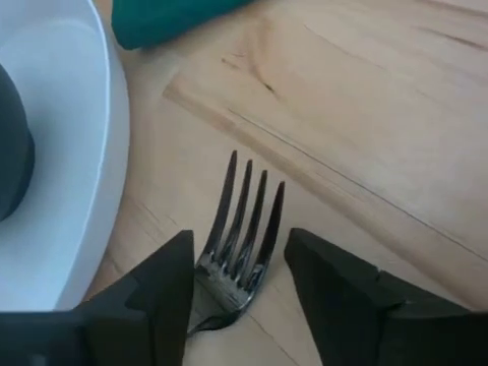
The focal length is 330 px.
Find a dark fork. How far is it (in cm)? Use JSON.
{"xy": [228, 281], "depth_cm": 11.3}
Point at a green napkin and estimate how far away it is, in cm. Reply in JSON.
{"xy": [148, 20], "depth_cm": 14.9}
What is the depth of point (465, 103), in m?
0.089
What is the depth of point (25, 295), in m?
0.164
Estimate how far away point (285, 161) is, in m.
0.112
